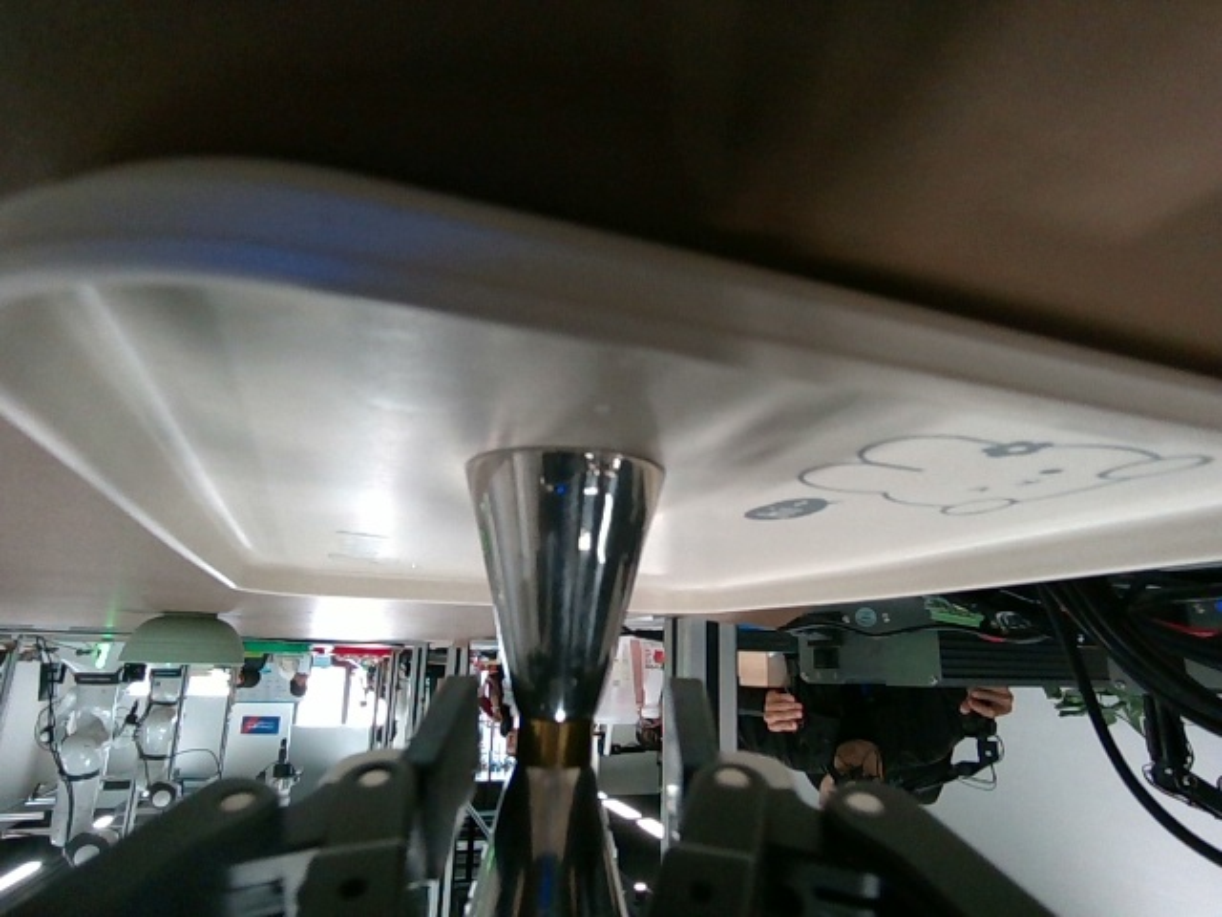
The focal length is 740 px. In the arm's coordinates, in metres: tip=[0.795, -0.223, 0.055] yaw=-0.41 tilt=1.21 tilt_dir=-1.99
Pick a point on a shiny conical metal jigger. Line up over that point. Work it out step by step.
Shiny conical metal jigger: pixel (562, 514)
Going straight down, the gripper lands at: (574, 502)
Error right in the picture ≈ 0.001 m
Error up in the picture ≈ 0.041 m
Picture right, in the arm's axes = (cos(yaw), sin(yaw)) = (cos(-0.41), sin(-0.41)) = (0.917, -0.399)
Picture up, in the arm's axes = (-sin(yaw), cos(yaw)) = (0.399, 0.917)
Move = error right · picture right + error up · picture up = 0.001 · (0.917, -0.399) + 0.041 · (0.399, 0.917) = (0.017, 0.037) m
Target = tip + move = (0.795, -0.223) + (0.017, 0.037) = (0.812, -0.186) m
Distance to move = √(0.017² + 0.037²) = 0.041 m
Lined up to begin with (within 0.02 m)? 0.041 ≥ 0.02, so no
